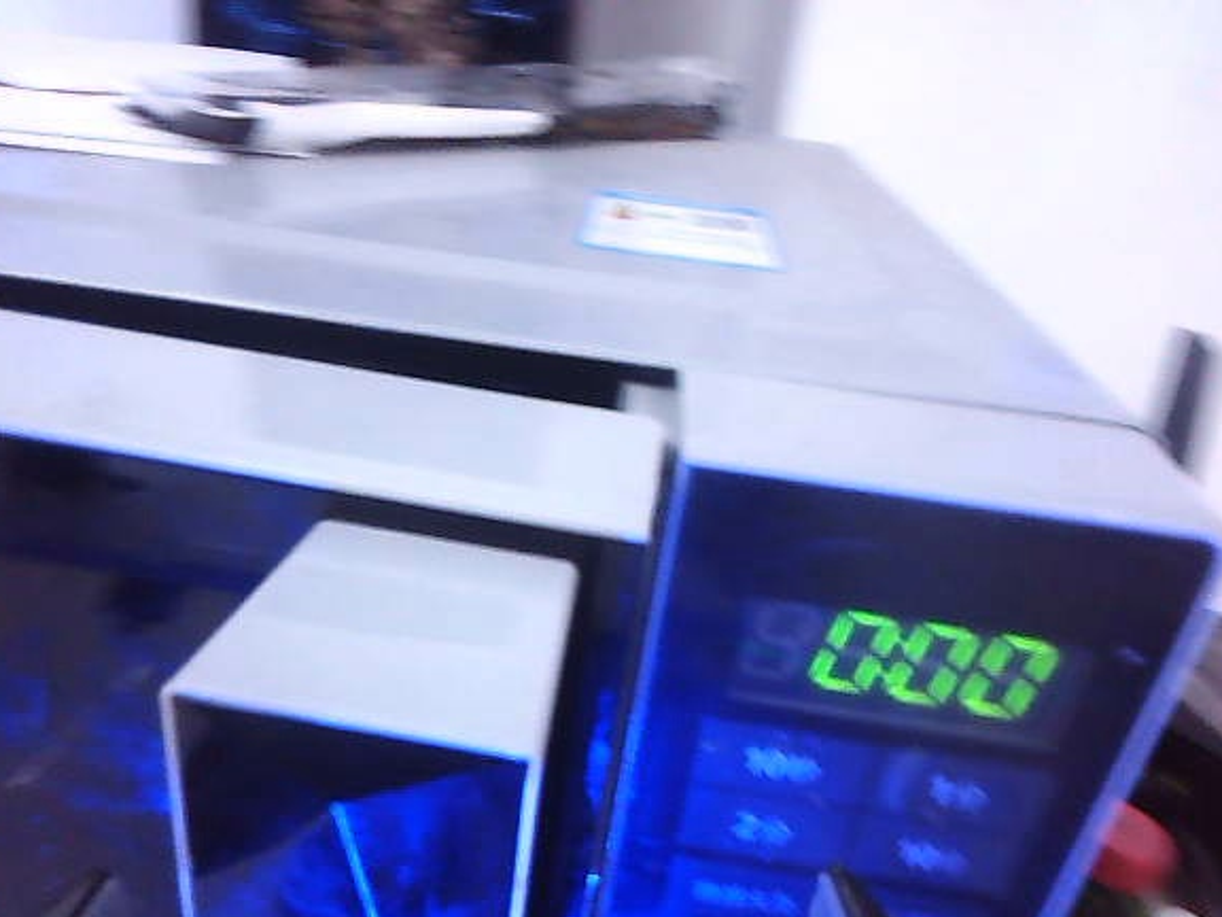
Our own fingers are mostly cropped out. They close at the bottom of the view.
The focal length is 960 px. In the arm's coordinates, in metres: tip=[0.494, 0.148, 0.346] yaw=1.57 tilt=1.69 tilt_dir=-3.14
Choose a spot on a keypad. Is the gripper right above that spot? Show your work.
Keypad: at (826, 848)
Where the gripper would land: (471, 881)
Gap right in the image ≈ 0.056 m
Gap up in the image ≈ 0.054 m
Image right, in the arm's axes = (cos(yaw), sin(yaw)) = (cos(1.57), sin(1.57)) = (0.001, 1.000)
Image up, in the arm's axes = (-sin(yaw), cos(yaw)) = (-1.000, 0.001)
Move = gap right × image right + gap up × image up = 0.056 × (0.001, 1.000) + 0.054 × (-1.000, 0.001) = (-0.054, 0.056) m
Goal = tip + move = (0.494, 0.148) + (-0.054, 0.056) = (0.440, 0.204) m
Distance to move = √((-0.054)² + 0.056²) = 0.078 m
Lined up (within 0.02 m)? 0.078 ≥ 0.02, so no
